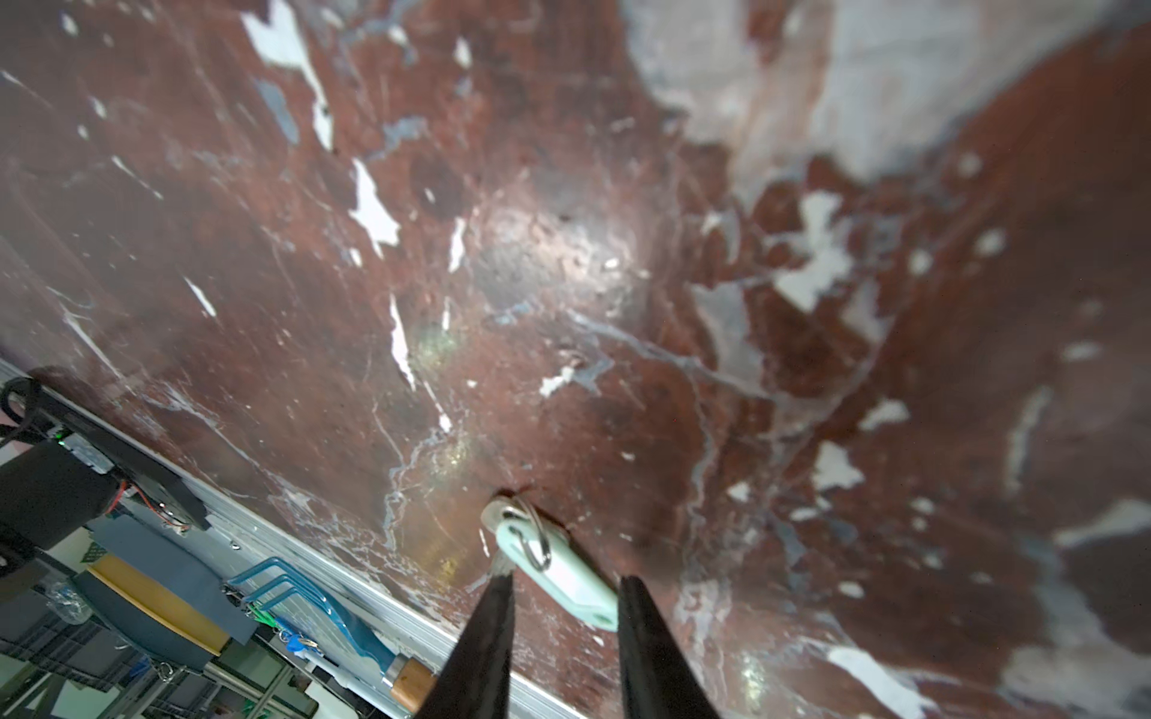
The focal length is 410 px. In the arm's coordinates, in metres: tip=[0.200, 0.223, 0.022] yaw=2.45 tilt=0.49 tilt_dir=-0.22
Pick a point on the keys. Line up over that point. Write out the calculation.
Keys: pixel (561, 570)
Going straight down, the gripper lands at: (578, 542)
Gap right in the picture ≈ -0.003 m
Gap up in the picture ≈ -0.012 m
Picture right, in the arm's axes = (cos(yaw), sin(yaw)) = (cos(2.45), sin(2.45)) = (-0.770, 0.638)
Picture up, in the arm's axes = (-sin(yaw), cos(yaw)) = (-0.638, -0.770)
Move = gap right · picture right + gap up · picture up = -0.003 · (-0.770, 0.638) + (-0.012) · (-0.638, -0.770) = (0.010, 0.007) m
Goal = tip + move = (0.200, 0.223) + (0.010, 0.007) = (0.210, 0.230) m
Distance to move = √(0.010² + 0.007²) = 0.012 m
Already lined up (within 0.02 m)? 0.012 < 0.02, so yes
